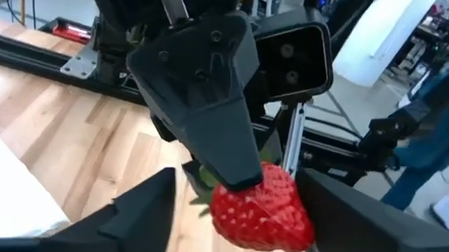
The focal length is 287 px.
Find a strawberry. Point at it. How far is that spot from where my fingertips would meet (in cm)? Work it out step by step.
Where the fingertips would meet: pixel (239, 180), depth ≈ 11.0 cm
Strawberry: pixel (263, 211), depth ≈ 8.7 cm
Ahead = object depth - fingertip depth = 8.7 - 11.0 = -2.3 cm
Right of the fingertips ≈ 0.5 cm
Down from the fingertips ≈ 0.6 cm
Distance = √(ahead² + right² + down²) = √((-2.3)² + 0.5² + 0.6²) = 2.4 cm
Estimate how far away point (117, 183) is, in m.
0.392
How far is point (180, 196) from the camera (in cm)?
41.2
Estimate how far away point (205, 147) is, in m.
0.099
